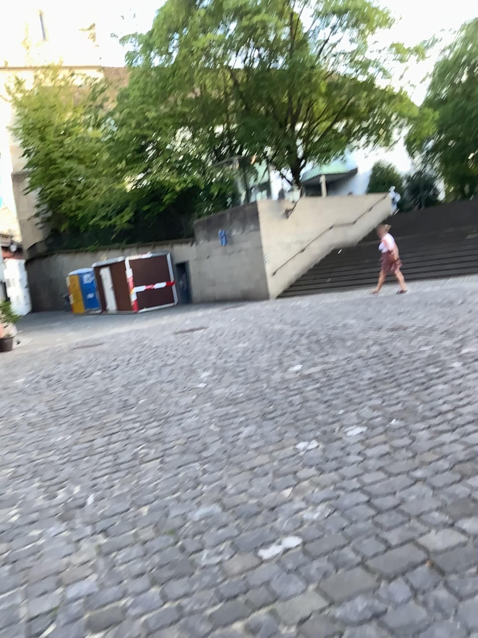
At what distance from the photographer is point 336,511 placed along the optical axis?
8.23ft

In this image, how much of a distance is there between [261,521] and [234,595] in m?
0.55

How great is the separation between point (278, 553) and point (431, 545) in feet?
2.02

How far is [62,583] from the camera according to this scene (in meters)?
2.30

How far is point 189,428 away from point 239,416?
0.41m

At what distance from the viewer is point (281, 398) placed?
4.57 metres

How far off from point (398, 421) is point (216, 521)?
1527 mm

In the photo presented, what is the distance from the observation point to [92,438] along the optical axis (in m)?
4.29

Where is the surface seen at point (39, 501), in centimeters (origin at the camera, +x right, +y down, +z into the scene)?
(-120, 114, 321)

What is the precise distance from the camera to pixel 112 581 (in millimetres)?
2254

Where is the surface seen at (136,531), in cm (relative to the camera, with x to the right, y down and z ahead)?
(-50, 109, 264)

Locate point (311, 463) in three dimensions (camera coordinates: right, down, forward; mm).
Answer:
(427, 881, 3096)

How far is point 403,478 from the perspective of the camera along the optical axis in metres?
2.72

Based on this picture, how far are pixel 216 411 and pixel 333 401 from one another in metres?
0.99

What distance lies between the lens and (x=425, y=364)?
16.1ft

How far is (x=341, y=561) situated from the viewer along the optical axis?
2.12 meters

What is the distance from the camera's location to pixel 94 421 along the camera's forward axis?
4801mm
